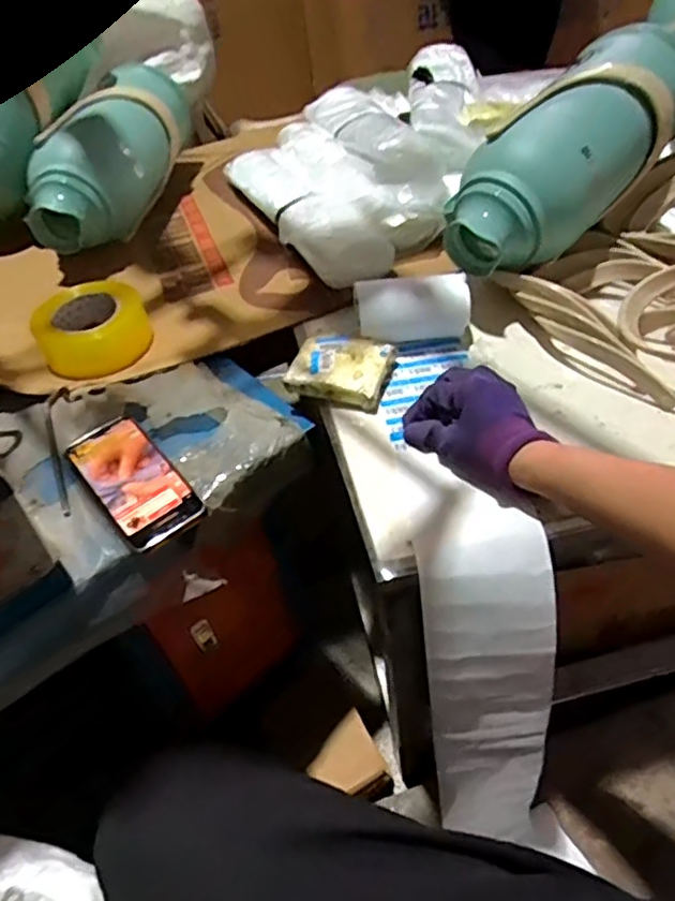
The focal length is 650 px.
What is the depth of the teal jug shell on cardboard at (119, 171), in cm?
95.4
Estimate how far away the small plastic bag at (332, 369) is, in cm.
69.6
